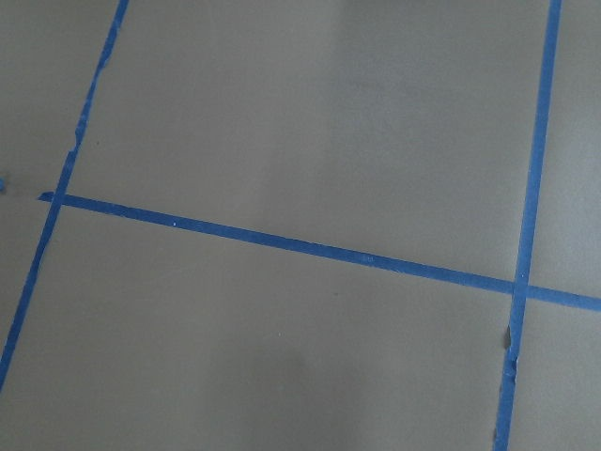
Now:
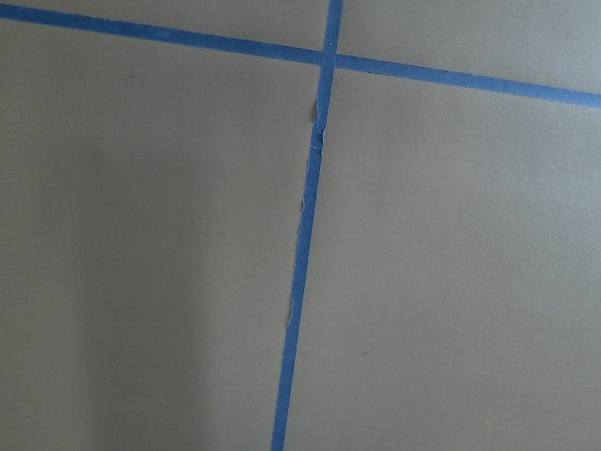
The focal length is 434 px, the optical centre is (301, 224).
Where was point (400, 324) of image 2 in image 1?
out of view
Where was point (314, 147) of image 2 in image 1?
[506, 373]
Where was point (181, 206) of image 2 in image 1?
[371, 421]
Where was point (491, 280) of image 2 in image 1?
out of view
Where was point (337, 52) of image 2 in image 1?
[529, 283]
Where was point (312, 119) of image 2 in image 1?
[504, 346]
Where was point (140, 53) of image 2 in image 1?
[346, 274]
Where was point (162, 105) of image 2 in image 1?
[361, 322]
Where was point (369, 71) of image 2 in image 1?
[562, 303]
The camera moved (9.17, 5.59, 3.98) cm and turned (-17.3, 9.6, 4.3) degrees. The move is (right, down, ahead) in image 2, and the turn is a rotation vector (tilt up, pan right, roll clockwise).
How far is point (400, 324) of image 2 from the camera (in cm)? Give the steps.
In image 1: out of view, so can't triangulate
Depth ≈ 34.8 cm
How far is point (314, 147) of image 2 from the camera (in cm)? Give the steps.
In image 1: (506, 373)
Lens distortion: small
Without the rotation = (506, 373) rotated by (17.3, -9.6, -4.3) degrees = (420, 220)
Shift in x = 420 − 314 = 106 px
Pixels from centre = 420 − 301 = 119 px
Depth = (focal length × move right − pixels from centre × move ahead) / shift = (434 × 9.17 − 119 × 3.98) / 106 = (3979.78 − 473.62) / 106 = 3506.16 / 106 = 33.1 cm
